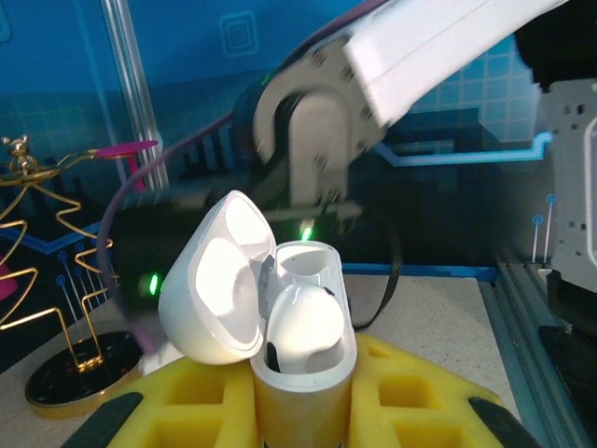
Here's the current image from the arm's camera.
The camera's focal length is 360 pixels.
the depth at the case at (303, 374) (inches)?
The case at (303, 374) sits about 2.6 inches away.

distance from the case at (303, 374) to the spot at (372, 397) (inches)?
Close to 0.5 inches.

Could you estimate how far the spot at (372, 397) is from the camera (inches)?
Close to 2.4 inches.

